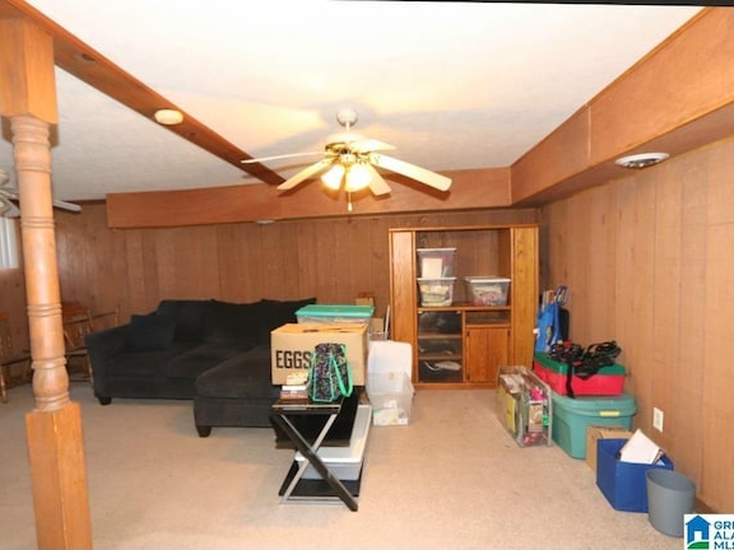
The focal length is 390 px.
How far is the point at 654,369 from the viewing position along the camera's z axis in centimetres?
241

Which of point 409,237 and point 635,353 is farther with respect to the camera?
point 409,237

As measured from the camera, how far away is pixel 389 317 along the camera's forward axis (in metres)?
4.00

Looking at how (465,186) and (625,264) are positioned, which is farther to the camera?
(465,186)

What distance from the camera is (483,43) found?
154cm

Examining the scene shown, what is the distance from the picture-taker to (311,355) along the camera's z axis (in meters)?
2.38

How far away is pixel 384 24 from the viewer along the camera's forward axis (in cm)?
140

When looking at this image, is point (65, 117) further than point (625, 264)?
No

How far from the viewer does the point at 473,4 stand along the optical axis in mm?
1275

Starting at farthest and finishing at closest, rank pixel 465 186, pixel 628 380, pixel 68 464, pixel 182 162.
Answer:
1. pixel 465 186
2. pixel 182 162
3. pixel 628 380
4. pixel 68 464

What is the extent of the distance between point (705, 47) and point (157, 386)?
442 centimetres

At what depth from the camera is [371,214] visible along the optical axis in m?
4.34

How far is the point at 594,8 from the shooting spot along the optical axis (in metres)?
1.32

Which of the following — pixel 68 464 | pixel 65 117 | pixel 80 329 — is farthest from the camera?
pixel 80 329

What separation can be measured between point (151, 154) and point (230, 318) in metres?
2.02

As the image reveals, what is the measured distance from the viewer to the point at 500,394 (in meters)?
3.26

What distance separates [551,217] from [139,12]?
12.4 feet

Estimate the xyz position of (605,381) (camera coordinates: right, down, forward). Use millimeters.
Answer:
(1608, 715, 2614)

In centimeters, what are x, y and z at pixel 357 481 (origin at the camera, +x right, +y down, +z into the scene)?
(-6, 124, 234)

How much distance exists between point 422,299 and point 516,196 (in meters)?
1.34

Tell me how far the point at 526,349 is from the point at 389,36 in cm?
325

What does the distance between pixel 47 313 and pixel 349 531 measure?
5.53ft

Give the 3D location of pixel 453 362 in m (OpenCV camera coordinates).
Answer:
(0.91, 0.92, 4.11)
